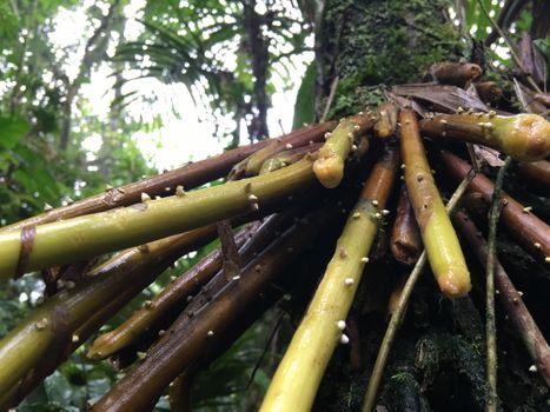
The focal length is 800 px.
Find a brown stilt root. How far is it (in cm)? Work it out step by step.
Pixel: (405, 232)
Edges: (403, 185), (406, 264)
Size in the image = √((406 - 403)² + (264 - 185)²) = 79 px
Real size ≈ 9.8 cm
Distance from the camera = focal length · real size / size in the image = 800 · 9.8 / 79 = 99.2 cm
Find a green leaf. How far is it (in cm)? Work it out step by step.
Pixel: (305, 99)
Edges: (300, 126), (313, 61)
Size in the image = √((313 - 300)² + (126 - 61)²) = 66 px
Real size ≈ 14.6 cm
Distance from the camera = focal length · real size / size in the image = 800 · 14.6 / 66 = 177.0 cm
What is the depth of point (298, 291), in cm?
116.7
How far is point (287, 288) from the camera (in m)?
1.163
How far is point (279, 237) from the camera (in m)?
1.121
